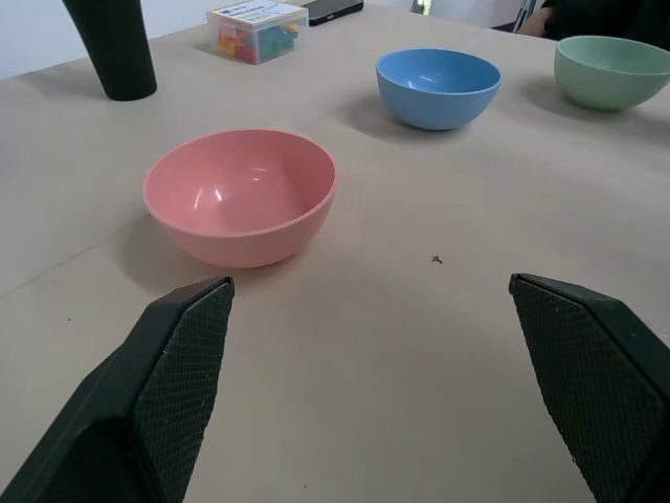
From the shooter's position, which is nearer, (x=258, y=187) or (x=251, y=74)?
(x=258, y=187)

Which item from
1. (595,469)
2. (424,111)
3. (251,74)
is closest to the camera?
(595,469)

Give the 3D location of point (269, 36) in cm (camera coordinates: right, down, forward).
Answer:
(-9.3, -30.5, 57.3)

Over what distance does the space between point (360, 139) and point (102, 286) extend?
27.4cm

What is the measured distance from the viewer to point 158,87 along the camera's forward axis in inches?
20.76

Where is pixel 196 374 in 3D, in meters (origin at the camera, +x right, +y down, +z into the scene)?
(-0.026, 0.022, 0.076)

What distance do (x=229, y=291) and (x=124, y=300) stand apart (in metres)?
0.204

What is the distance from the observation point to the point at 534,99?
0.499 meters

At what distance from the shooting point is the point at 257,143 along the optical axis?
1.081 ft

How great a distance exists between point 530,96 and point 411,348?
406mm

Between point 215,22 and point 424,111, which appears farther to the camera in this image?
point 215,22

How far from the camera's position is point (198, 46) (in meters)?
0.637

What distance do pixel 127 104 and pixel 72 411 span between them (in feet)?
1.729

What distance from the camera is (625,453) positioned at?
64 mm

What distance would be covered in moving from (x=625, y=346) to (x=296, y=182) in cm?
28.0

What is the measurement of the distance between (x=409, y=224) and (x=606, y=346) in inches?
10.37

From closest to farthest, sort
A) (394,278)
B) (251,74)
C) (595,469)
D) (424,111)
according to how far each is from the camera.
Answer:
(595,469) → (394,278) → (424,111) → (251,74)

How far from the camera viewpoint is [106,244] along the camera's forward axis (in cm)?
30.8

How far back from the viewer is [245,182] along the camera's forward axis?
33.4cm

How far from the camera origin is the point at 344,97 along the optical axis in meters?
0.499

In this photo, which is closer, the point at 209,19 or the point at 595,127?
the point at 595,127

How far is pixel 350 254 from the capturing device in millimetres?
303

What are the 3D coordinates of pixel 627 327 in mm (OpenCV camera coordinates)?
(49, 12, 69)
